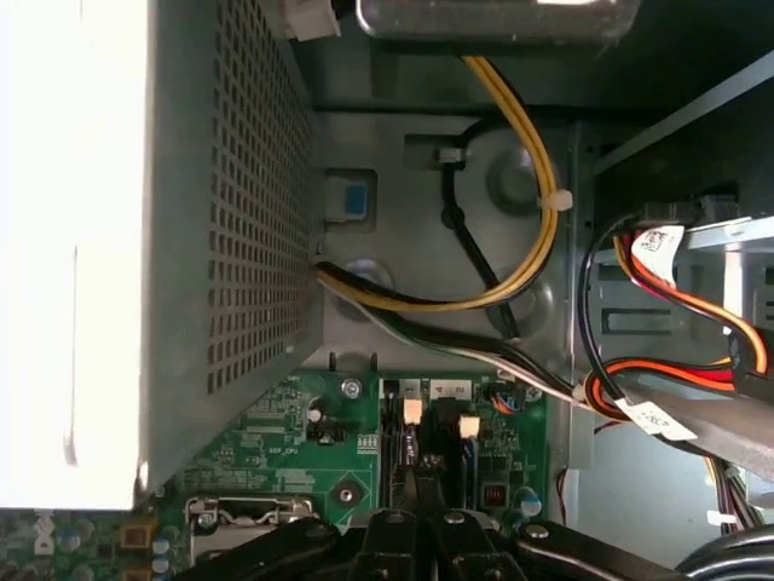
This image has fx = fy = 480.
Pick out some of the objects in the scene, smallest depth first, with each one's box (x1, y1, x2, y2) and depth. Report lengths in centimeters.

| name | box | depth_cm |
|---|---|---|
| yellow cable bundle | [317, 57, 558, 312] | 11.9 |
| white cable tie | [539, 189, 573, 212] | 12.6 |
| black cable | [577, 213, 637, 401] | 13.5 |
| black cable | [709, 458, 734, 536] | 15.4 |
| white cable tie | [707, 510, 738, 527] | 15.5 |
| white cable connector | [458, 416, 480, 439] | 17.4 |
| black cable | [316, 260, 547, 307] | 17.5 |
| white cable connector | [403, 399, 423, 426] | 18.6 |
| black cable | [366, 307, 573, 395] | 18.8 |
| green circuit board | [0, 373, 548, 581] | 19.2 |
| black cable | [440, 117, 520, 339] | 20.1 |

